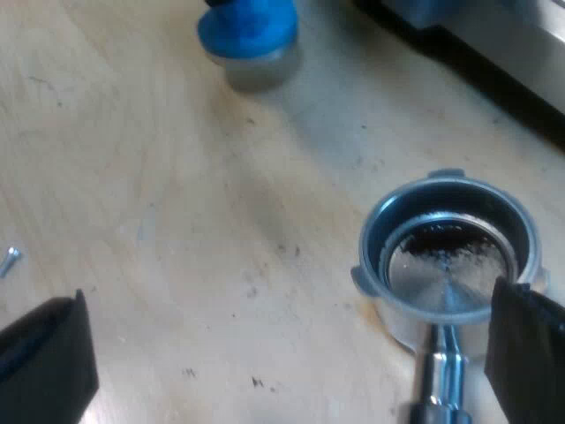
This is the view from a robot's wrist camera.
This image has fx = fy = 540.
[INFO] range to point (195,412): 0.20 m
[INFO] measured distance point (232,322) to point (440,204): 0.09 m
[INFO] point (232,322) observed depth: 0.21 m
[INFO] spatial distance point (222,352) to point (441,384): 0.08 m
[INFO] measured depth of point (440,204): 0.21 m
